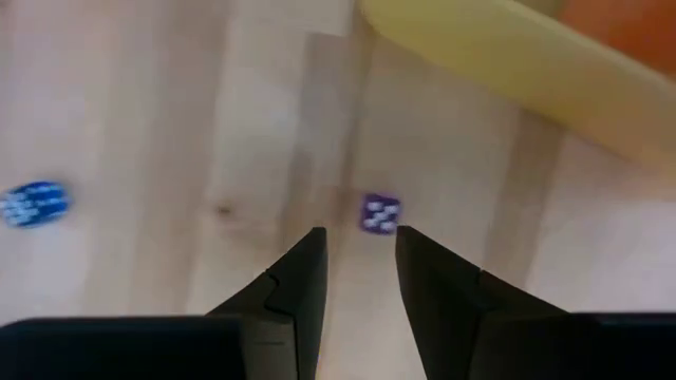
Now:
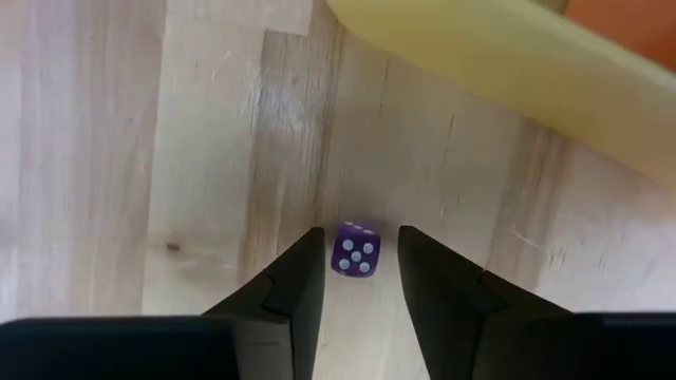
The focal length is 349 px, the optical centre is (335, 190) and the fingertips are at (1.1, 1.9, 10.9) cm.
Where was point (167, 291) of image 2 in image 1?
[218, 248]
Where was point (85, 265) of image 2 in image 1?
[148, 223]
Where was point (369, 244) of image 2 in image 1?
[391, 206]
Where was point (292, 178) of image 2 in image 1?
[326, 158]
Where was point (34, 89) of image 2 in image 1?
[121, 79]
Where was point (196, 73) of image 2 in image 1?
[253, 69]
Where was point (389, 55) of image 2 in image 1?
[412, 54]
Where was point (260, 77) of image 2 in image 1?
[303, 74]
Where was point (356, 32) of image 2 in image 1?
[384, 33]
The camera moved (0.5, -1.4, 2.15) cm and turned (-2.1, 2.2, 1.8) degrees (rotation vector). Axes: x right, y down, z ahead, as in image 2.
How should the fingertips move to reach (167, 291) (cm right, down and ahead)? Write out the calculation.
Match in image 1: (218, 248)
Lens distortion: small
With the camera's turn undone = (218, 248) rotated by (2.1, -2.2, -1.8) degrees = (205, 240)
Shift in y = 240 − 291 = -51 px
Pixels from centre = 240 − 190 = 50 px
Depth = (focal length × move down − pixels from centre × move ahead) / shift = (349 × (-1.4) − 50 × 2.15) / (-51) = (-488.6 − 107.5) / (-51) = -596.1 / (-51) = 11.7 cm
Right of the camera = (x − centre x) × depth / focal length = (167 − 335) × 11.7 / 349 = -5.6 cm
Down from the camera = (y − centre y) × depth / focal length = (291 − 190) × 11.7 / 349 = 3.4 cm
Offset = (right, down, depth) − fingertips = (-5.6, 3.4, 11.7) − (1.1, 1.9, 10.9) = (-6.7, 1.5, 0.8) cm
Would closing now pinch that exact spot? no
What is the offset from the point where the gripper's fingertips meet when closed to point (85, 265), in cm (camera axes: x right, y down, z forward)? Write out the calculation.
Match in image 1: (148, 223)
Lens distortion: small
With the camera's turn undone = (148, 223) rotated by (2.1, -2.2, -1.8) degrees = (132, 217)
Shift in y = 217 − 265 = -48 px
Pixels from centre = 217 − 190 = 27 px
Depth = (focal length × move down − pixels from centre × move ahead) / shift = (349 × (-1.4) − 27 × 2.15) / (-48) = (-488.6 − 58.05) / (-48) = -546.65 / (-48) = 11.4 cm
Right of the camera = (x − centre x) × depth / focal length = (85 − 335) × 11.4 / 349 = -8.2 cm
Down from the camera = (y − centre y) × depth / focal length = (265 − 190) × 11.4 / 349 = 2.4 cm
Offset = (right, down, depth) − fingertips = (-8.2, 2.4, 11.4) − (1.1, 1.9, 10.9) = (-9.3, 0.5, 0.5) cm
Would closing now pinch that exact spot? no
